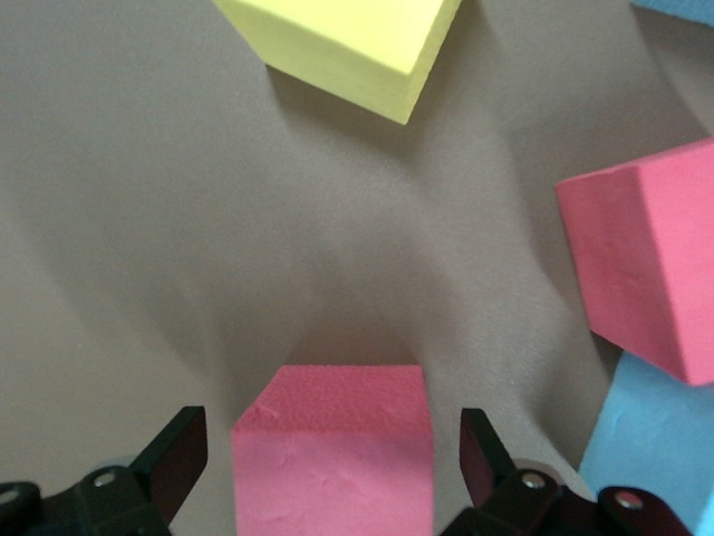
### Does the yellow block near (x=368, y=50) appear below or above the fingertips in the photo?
Above

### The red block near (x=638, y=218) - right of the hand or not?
Yes

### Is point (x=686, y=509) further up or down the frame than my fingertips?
Down

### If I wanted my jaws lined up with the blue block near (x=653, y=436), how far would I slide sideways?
Right: 0.110 m

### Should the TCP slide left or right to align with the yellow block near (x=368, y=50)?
Right

